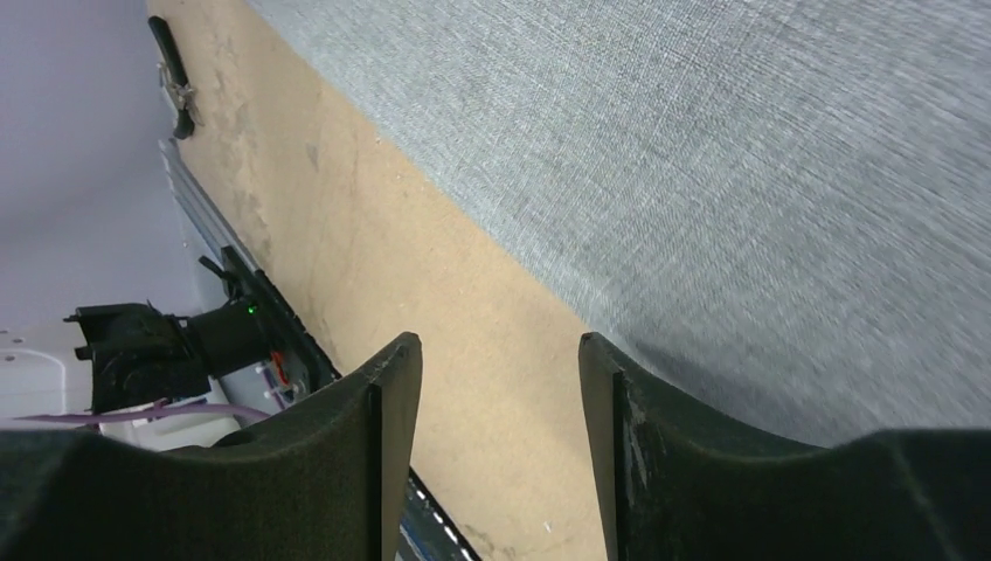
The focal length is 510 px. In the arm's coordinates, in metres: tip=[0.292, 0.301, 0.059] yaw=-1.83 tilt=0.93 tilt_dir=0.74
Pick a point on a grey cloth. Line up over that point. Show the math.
Grey cloth: at (713, 157)
Spot straight below the gripper: (596, 295)
Gap right in the picture ≈ 0.034 m
Gap up in the picture ≈ 0.052 m
Picture right, in the arm's axes = (cos(yaw), sin(yaw)) = (cos(-1.83), sin(-1.83)) = (-0.256, -0.967)
Picture up, in the arm's axes = (-sin(yaw), cos(yaw)) = (0.967, -0.256)
Move = gap right * picture right + gap up * picture up = 0.034 * (-0.256, -0.967) + 0.052 * (0.967, -0.256) = (0.042, -0.046) m
Target = tip + move = (0.292, 0.301) + (0.042, -0.046) = (0.334, 0.255) m
Distance to move = sqrt(0.042^2 + (-0.046)^2) = 0.062 m
Lined up to begin with (within 0.02 m)? 0.062 >= 0.02, so no
